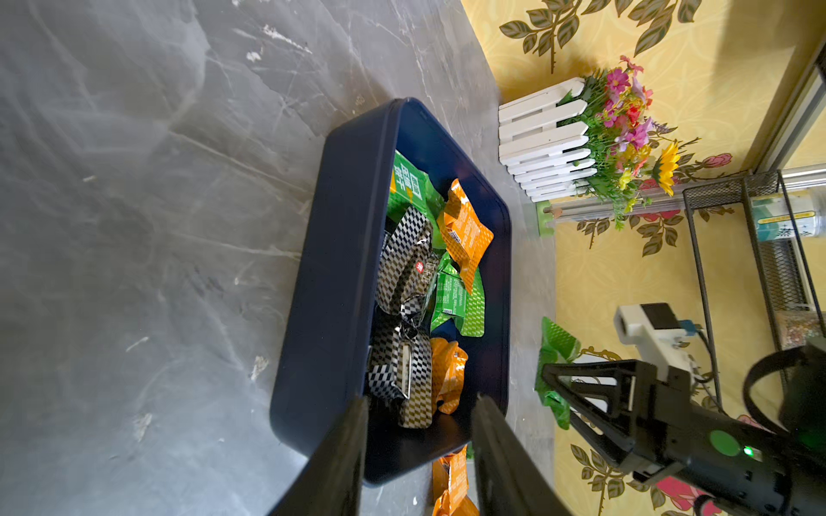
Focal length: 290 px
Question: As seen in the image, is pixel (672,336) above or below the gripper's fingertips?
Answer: above

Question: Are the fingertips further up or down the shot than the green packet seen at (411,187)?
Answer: down

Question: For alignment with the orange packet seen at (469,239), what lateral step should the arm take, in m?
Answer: right: 0.049 meters

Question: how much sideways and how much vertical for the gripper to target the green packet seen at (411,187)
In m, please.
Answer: left: 0.002 meters / up: 0.031 meters

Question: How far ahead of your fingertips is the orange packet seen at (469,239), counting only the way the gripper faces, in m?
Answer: 0.172 meters

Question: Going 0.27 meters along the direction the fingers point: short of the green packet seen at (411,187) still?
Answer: no

